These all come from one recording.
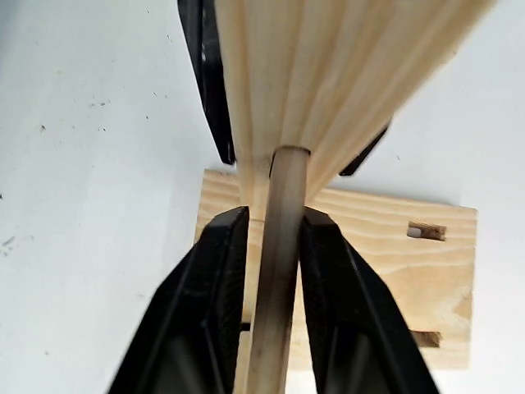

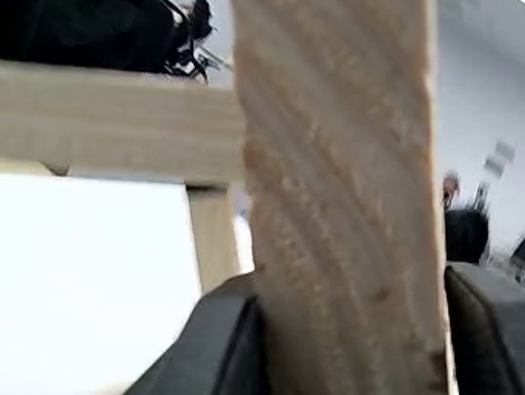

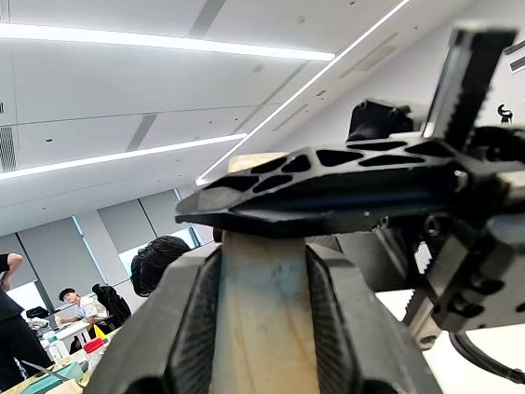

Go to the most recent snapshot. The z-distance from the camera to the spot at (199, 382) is 6.5 centimetres.
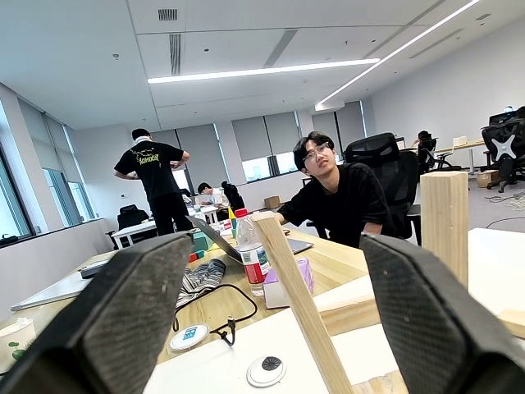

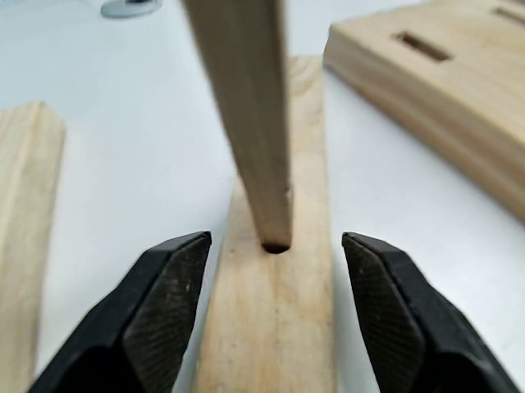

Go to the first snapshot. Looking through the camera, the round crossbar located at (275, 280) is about 8.4 centimetres away.
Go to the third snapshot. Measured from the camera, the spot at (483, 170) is 9.7 centimetres away.
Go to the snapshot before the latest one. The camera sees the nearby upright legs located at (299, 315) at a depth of 18.6 centimetres.
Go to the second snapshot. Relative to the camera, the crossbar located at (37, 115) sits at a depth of 11.9 centimetres.
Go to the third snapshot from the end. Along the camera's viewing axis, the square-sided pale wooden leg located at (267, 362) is 7.8 centimetres out.
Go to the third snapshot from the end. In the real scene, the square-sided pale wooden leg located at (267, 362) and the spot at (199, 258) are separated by 3.7 centimetres, point to point.
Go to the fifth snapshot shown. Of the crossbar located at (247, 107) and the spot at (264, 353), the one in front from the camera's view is the crossbar located at (247, 107).
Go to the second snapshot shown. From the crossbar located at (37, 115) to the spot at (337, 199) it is 7.8 centimetres.
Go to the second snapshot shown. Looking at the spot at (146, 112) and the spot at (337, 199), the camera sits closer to the spot at (337, 199).
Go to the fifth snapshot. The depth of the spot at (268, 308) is 8.1 centimetres.
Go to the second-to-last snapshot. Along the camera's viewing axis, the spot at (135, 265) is 6.4 centimetres out.
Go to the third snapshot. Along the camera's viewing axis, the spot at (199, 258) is 8.1 centimetres out.
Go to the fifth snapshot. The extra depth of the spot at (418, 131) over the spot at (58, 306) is 4.7 centimetres.
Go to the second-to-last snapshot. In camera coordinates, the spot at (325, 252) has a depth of 71.7 centimetres.
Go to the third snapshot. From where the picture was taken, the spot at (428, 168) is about 9.7 centimetres away.
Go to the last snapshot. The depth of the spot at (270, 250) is 8.8 centimetres.
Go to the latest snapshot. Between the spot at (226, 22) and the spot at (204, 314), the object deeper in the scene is the spot at (204, 314).
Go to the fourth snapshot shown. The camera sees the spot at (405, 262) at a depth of 6.5 centimetres.
